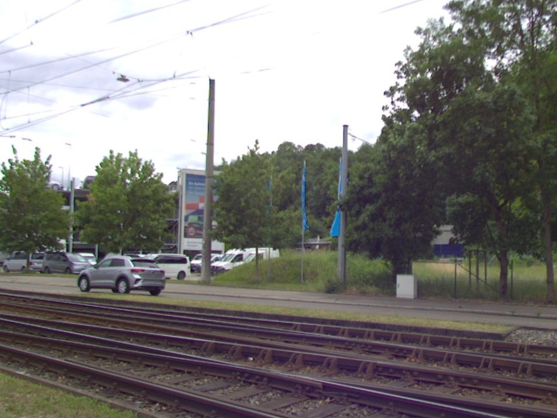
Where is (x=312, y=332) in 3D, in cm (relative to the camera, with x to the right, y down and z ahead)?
(74, 259, 1221)

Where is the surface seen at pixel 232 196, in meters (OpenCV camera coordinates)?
(-2.37, -0.60, 30.34)

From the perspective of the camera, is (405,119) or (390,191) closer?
(405,119)

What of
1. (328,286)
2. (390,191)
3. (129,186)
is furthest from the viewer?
(129,186)

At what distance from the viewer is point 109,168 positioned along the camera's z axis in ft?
124

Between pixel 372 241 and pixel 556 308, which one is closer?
pixel 556 308

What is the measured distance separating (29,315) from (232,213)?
52.0 ft

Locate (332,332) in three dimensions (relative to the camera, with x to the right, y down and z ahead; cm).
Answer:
(115, 255, 1198)

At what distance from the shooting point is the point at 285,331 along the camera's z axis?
12.8 meters

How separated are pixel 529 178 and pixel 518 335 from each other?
12.7m

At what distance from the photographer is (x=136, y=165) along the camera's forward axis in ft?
126

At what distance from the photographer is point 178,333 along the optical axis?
11.3 metres

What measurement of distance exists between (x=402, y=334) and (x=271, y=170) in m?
18.9

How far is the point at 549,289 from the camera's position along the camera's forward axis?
21.4 metres

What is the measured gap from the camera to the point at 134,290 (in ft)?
74.5

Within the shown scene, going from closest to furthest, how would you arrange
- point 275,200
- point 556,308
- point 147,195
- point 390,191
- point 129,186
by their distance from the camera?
point 556,308, point 390,191, point 275,200, point 147,195, point 129,186

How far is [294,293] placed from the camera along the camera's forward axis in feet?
89.4

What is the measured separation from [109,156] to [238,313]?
90.5 ft

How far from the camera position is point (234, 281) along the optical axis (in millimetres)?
35720

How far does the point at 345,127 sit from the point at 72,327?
58.3 ft

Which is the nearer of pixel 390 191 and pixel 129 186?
pixel 390 191

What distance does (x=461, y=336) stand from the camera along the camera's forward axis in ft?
37.1

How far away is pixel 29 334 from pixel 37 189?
35681 millimetres
